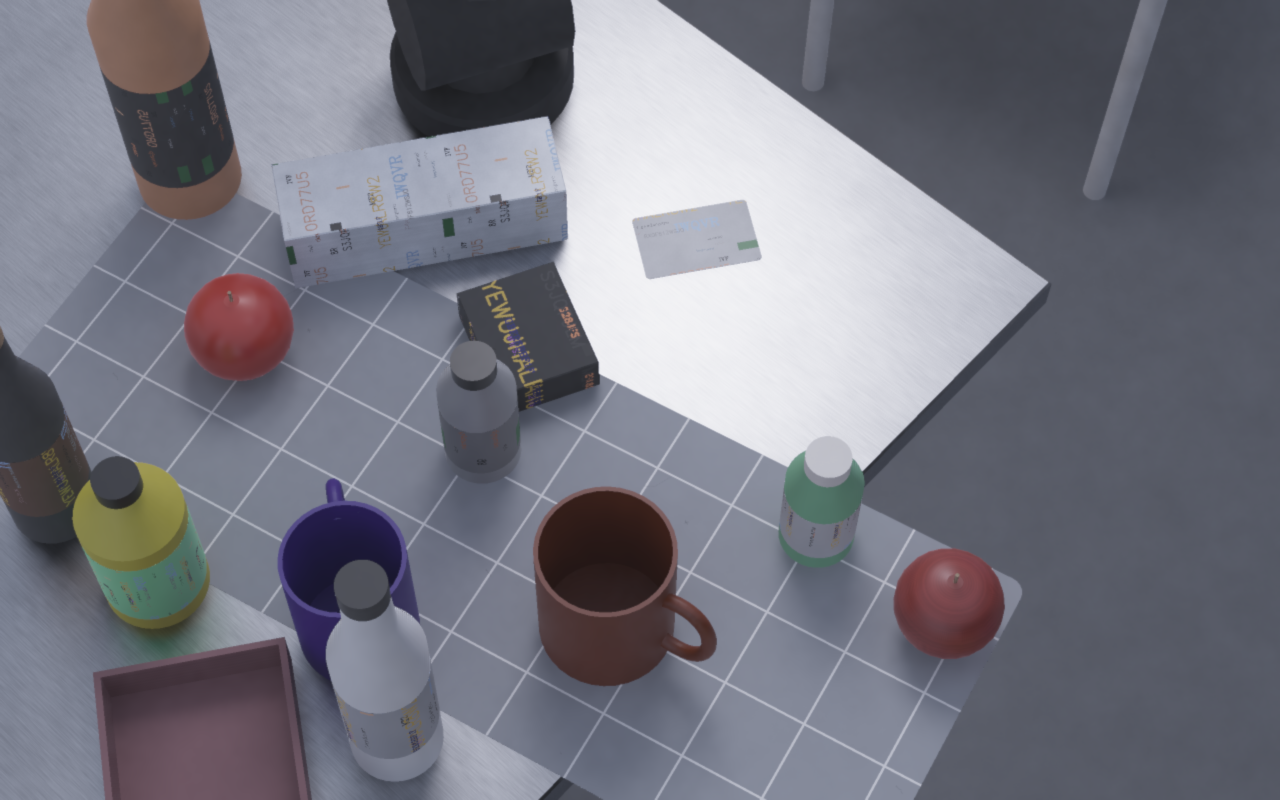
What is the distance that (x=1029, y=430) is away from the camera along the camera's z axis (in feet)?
8.692

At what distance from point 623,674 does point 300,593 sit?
8.48 inches

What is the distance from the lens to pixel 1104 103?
9.463ft

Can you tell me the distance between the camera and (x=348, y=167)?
160.8 cm

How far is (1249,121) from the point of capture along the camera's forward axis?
2.872 metres

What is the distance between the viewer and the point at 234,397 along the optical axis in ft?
5.206

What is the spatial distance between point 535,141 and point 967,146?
1328mm

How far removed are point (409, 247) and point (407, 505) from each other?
194 millimetres

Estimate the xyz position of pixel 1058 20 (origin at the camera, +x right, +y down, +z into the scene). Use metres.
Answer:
(0.542, -0.491, 2.950)

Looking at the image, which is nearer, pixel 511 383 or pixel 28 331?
pixel 511 383

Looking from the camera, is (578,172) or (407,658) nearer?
(407,658)

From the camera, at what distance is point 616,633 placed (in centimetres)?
140.9

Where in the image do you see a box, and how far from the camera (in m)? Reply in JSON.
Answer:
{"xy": [532, 333], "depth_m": 1.577}

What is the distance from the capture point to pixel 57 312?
5.316 ft

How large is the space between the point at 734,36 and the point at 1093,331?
610 millimetres

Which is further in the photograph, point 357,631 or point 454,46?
point 454,46

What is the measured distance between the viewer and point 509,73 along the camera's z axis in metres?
1.667

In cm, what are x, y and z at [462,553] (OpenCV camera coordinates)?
(-11.9, 10.3, 152.8)
